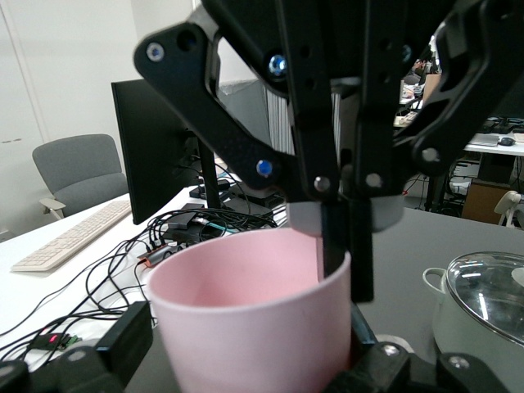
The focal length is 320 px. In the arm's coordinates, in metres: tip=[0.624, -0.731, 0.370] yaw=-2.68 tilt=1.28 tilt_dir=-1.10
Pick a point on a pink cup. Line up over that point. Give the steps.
Pink cup: pixel (250, 322)
Going straight down, the gripper lands at: (244, 319)
Gap right in the picture ≈ 0.008 m
Gap up in the picture ≈ -0.060 m
Picture right, in the arm's axes = (cos(yaw), sin(yaw)) = (cos(-2.68), sin(-2.68)) = (-0.895, -0.445)
Picture up, in the arm's axes = (-sin(yaw), cos(yaw)) = (0.445, -0.895)
Move = gap right * picture right + gap up * picture up = 0.008 * (-0.895, -0.445) + (-0.060) * (0.445, -0.895) = (-0.034, 0.050) m
Goal = tip + move = (0.624, -0.731) + (-0.034, 0.050) = (0.590, -0.681) m
Distance to move = sqrt((-0.034)^2 + 0.050^2) = 0.060 m
Lined up to begin with (within 0.02 m)? 0.060 >= 0.02, so no
